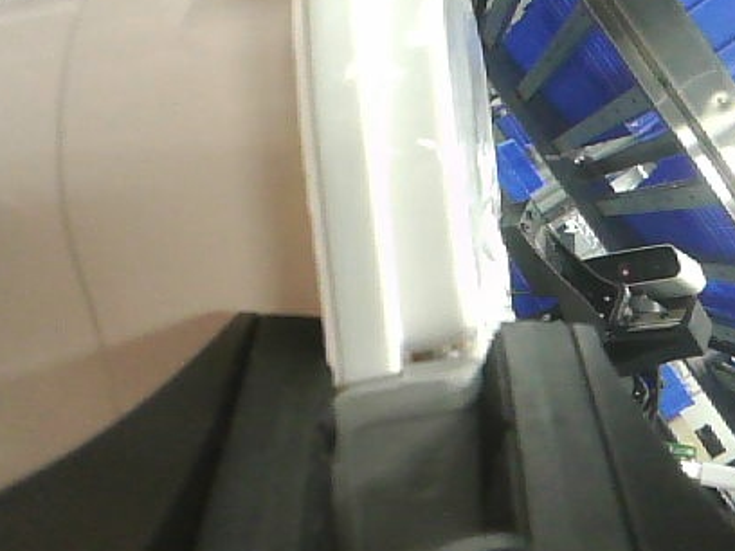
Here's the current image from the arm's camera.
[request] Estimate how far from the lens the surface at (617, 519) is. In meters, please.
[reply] 0.077 m, roughly.
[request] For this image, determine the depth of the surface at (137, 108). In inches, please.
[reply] The camera is 5.0 in from the surface at (137, 108).
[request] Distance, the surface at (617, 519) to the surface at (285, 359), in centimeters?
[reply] ~3.9 cm
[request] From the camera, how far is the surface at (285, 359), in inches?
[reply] 3.9 in, roughly.
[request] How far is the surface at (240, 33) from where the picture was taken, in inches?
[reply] It's roughly 4.9 in from the lens.
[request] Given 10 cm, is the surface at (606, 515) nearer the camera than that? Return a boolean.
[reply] True
